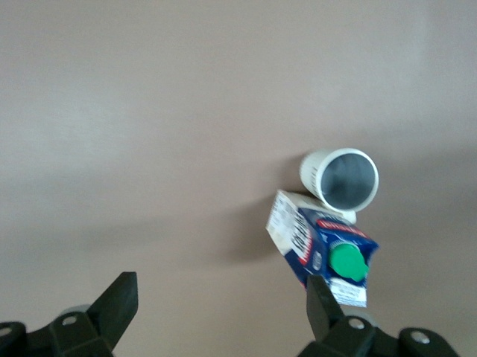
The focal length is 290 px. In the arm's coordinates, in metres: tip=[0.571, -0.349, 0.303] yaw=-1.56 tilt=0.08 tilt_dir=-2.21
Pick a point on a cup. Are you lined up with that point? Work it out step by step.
Cup: pixel (346, 191)
Spot straight below the gripper: (222, 194)
Gap right in the picture: about 0.186 m
Gap up in the picture: about 0.007 m
Picture right, in the arm's axes = (cos(yaw), sin(yaw)) = (cos(-1.56), sin(-1.56)) = (0.011, -1.000)
Picture up, in the arm's axes = (-sin(yaw), cos(yaw)) = (1.000, 0.011)
Move = gap right * picture right + gap up * picture up = 0.186 * (0.011, -1.000) + 0.007 * (1.000, 0.011) = (0.009, -0.186) m
New position = tip + move = (0.571, -0.349) + (0.009, -0.186) = (0.580, -0.535) m
Length of the move = sqrt(0.009^2 + (-0.186)^2) = 0.186 m
Lined up (within 0.02 m)? 0.186 >= 0.02, so no
